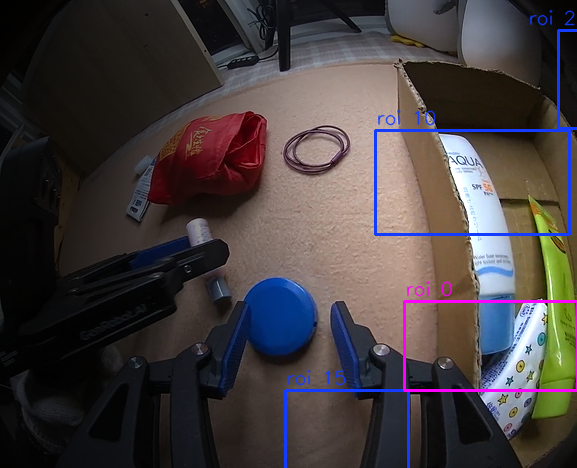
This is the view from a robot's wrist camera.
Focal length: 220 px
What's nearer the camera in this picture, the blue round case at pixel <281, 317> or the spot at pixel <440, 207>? the spot at pixel <440, 207>
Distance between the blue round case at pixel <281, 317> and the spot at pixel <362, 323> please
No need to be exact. approx. 2 in
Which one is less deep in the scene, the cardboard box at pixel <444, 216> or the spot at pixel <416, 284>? the cardboard box at pixel <444, 216>
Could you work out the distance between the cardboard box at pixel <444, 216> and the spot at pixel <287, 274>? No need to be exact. approx. 4 in
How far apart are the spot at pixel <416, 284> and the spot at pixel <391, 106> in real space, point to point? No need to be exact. approx. 7 in
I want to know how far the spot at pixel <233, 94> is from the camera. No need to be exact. approx. 10 in
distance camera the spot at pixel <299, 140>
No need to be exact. approx. 7 in
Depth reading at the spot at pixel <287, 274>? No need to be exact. approx. 6 in
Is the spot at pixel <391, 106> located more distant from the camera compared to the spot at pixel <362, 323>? yes
